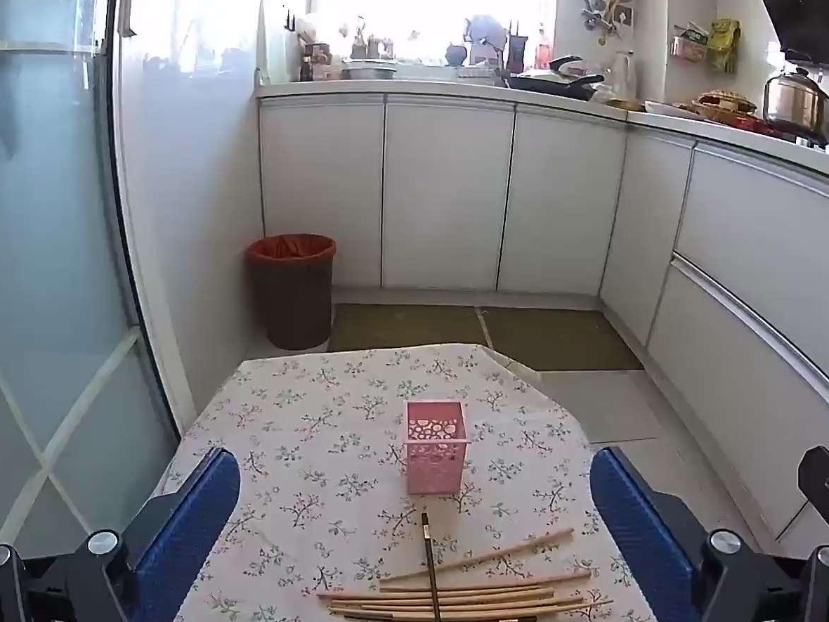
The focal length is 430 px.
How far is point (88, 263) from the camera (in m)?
0.389
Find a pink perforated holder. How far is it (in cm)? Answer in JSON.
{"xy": [435, 423], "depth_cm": 54.9}
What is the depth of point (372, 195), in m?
1.341
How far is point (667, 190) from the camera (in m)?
1.052
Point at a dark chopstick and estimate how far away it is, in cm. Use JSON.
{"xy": [423, 512], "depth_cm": 51.0}
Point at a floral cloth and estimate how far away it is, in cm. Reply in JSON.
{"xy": [325, 515], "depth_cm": 49.3}
